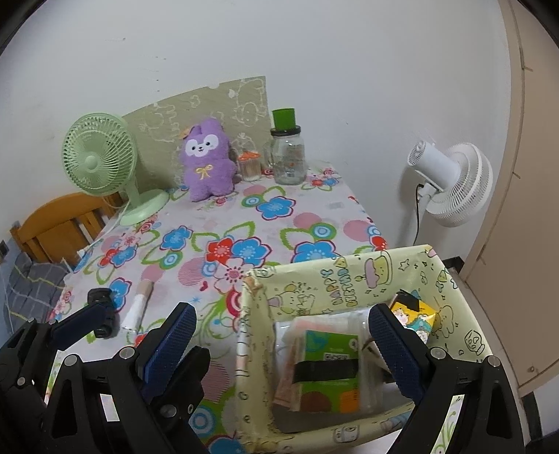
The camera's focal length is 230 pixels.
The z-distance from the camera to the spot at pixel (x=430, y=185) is 57.6 centimeters.
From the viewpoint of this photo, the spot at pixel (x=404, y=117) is 60.1 centimeters away.
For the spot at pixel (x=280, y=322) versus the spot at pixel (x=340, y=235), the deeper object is the spot at pixel (x=340, y=235).
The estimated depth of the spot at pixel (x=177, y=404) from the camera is 6.6 centimeters.
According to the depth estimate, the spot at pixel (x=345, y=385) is 14.5 centimeters from the camera.
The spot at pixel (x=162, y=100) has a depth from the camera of 52.2 centimeters.
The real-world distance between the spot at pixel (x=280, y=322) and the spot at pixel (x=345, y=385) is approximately 11.6 centimeters.
